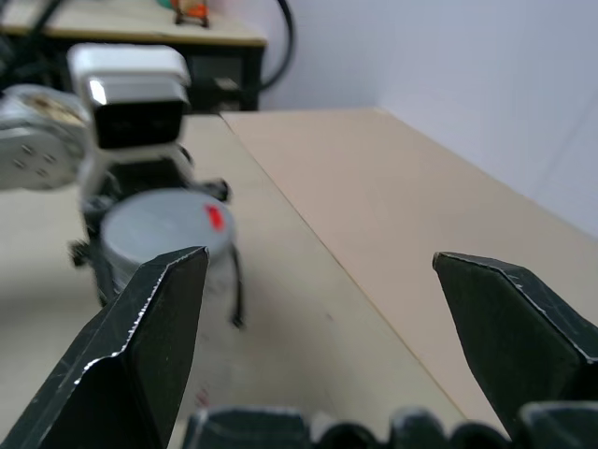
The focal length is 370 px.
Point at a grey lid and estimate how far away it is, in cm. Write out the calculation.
Pixel: (154, 224)
Edge pixels: (102, 235), (232, 218)
Span in the image = √((232 − 102)² + (235 − 218)²) = 131 px
True span ≈ 5.0 cm
Distance = focal length × true span / span in the image = 370 × 5.0 / 131 = 14.1 cm
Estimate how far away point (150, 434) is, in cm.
6.3
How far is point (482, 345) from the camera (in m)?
0.079
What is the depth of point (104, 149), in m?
0.184
